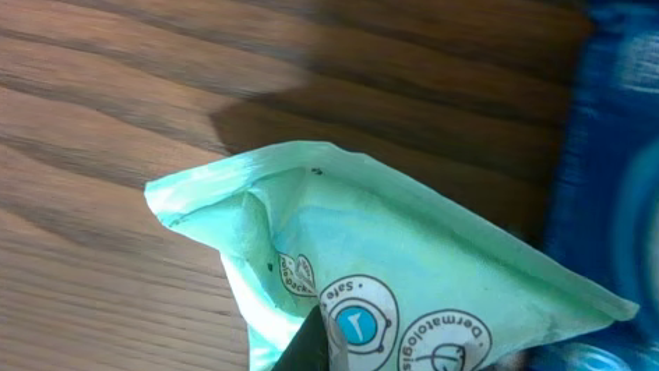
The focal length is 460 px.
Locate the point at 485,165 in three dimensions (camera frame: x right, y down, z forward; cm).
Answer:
(3.2, -0.4, 9.1)

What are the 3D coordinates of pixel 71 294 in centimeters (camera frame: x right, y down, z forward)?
(-6.9, 3.0, 12.9)

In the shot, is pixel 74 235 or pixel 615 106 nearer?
pixel 615 106

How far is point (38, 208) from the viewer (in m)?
0.122

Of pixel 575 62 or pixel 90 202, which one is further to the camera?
pixel 90 202

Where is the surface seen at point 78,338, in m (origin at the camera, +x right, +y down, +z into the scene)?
(-0.070, 0.043, 0.135)

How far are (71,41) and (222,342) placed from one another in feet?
0.266

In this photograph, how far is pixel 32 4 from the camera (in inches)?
4.03

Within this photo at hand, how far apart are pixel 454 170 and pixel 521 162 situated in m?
0.014

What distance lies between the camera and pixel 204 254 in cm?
11.5

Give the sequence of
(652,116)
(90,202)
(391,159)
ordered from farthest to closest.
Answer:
1. (90,202)
2. (391,159)
3. (652,116)

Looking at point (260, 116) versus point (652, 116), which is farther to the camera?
point (260, 116)

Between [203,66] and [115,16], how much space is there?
0.021m

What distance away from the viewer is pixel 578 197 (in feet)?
0.261

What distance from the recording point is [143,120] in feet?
0.347

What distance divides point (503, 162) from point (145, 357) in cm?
10.9

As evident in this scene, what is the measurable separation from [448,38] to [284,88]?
35 mm

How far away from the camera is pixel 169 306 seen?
0.123 meters

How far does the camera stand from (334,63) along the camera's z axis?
91 millimetres

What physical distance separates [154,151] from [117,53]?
22mm

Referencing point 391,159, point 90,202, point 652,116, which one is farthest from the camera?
point 90,202

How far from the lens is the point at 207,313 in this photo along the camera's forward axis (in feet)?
0.397

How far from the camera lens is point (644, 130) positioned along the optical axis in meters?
0.074
